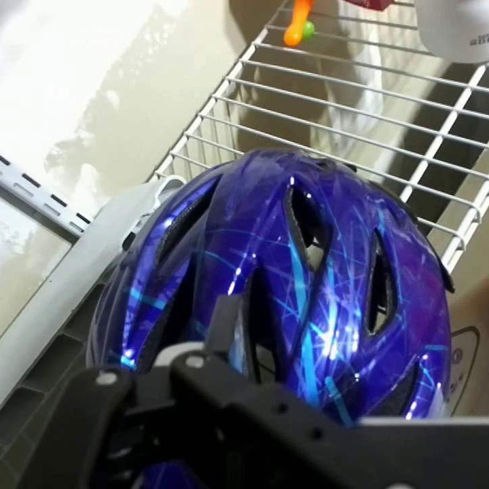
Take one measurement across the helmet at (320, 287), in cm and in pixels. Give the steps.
Physical span ≈ 17.3 cm
Opposite edges: (132, 243), (447, 317)
Apparent span = √((447 - 132)² + (317 - 243)²) = 324 px
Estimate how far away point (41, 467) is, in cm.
8.3
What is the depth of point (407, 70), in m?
0.874
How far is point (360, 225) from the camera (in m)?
0.250
